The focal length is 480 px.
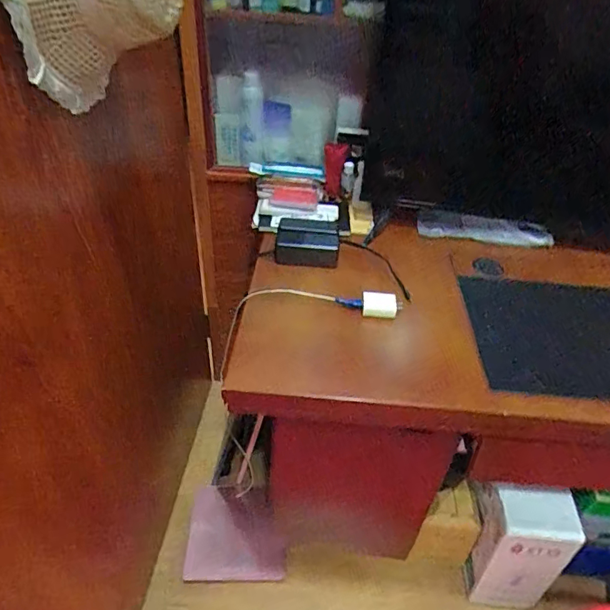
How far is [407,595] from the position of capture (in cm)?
114.4

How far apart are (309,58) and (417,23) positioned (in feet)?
0.771

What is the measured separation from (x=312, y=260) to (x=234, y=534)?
0.765 m

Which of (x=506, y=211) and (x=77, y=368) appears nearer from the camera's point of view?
(x=77, y=368)

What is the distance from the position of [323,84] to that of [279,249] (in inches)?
15.63

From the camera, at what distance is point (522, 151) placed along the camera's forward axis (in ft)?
3.260

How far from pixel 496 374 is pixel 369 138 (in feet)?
1.939

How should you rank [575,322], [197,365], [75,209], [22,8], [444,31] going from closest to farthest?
[22,8] → [75,209] → [444,31] → [575,322] → [197,365]

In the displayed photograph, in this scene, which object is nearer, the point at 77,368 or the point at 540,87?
the point at 77,368

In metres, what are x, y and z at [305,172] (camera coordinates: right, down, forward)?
(0.001, -0.304, 1.114)

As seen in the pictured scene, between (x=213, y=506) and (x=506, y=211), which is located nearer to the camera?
(x=506, y=211)

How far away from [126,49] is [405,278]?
0.654m

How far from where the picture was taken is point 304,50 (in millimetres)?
1010

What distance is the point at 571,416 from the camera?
0.699m

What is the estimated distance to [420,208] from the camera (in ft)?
3.508

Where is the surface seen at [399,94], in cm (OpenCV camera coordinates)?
(19.7, -44.3, 101.6)

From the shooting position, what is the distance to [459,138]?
101.8 cm

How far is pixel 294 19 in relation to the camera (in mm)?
938

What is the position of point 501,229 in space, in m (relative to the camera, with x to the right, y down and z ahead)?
(0.422, -0.163, 1.039)

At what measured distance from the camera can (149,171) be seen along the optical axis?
0.925 m

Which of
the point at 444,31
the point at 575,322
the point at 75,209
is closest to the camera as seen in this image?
the point at 75,209

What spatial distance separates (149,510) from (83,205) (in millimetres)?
809

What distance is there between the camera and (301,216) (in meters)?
1.041
